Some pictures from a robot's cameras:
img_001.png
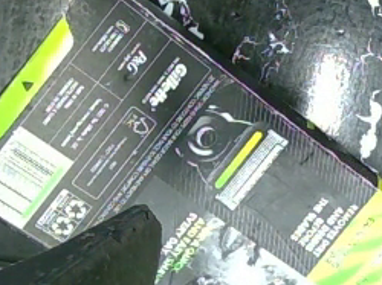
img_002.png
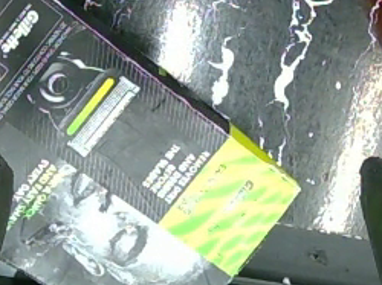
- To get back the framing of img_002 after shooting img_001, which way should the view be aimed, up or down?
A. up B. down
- B. down
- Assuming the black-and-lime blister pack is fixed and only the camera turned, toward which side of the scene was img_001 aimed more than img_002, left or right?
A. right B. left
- B. left
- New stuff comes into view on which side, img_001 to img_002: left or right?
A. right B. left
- A. right
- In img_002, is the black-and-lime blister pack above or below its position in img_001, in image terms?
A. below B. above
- B. above
